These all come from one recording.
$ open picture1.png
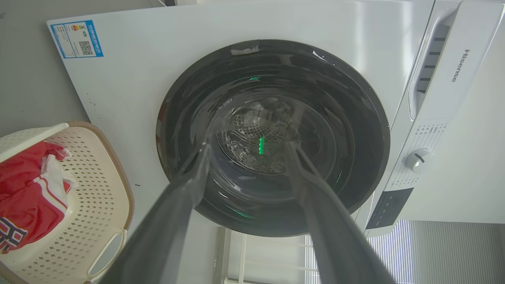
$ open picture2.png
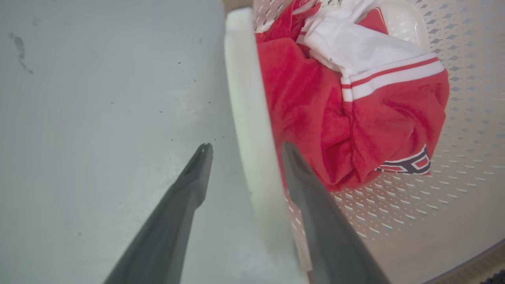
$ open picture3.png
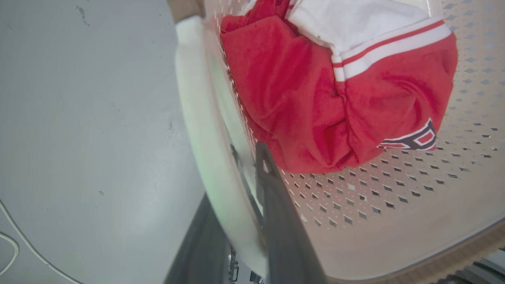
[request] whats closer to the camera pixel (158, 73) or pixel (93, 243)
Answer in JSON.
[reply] {"result": "pixel (158, 73)"}
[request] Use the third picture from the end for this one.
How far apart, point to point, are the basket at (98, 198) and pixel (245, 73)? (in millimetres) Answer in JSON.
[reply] {"result_mm": 488}
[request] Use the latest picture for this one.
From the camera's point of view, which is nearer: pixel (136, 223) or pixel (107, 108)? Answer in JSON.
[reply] {"result": "pixel (107, 108)"}
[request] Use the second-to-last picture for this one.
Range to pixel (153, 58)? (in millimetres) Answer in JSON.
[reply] {"result_mm": 205}
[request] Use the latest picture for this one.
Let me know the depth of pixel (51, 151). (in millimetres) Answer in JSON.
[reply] {"result_mm": 406}
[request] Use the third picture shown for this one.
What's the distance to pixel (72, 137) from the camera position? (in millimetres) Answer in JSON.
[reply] {"result_mm": 411}
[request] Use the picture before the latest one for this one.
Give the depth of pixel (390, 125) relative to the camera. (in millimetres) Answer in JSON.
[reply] {"result_mm": 171}
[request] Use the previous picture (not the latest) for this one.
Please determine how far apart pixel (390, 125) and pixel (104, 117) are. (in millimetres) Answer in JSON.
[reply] {"result_mm": 286}
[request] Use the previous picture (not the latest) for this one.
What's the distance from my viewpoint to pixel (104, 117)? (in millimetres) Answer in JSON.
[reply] {"result_mm": 205}
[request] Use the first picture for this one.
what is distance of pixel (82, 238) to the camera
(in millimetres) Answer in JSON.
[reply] {"result_mm": 447}
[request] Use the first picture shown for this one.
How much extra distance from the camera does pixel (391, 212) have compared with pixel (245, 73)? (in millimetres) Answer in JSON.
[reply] {"result_mm": 203}
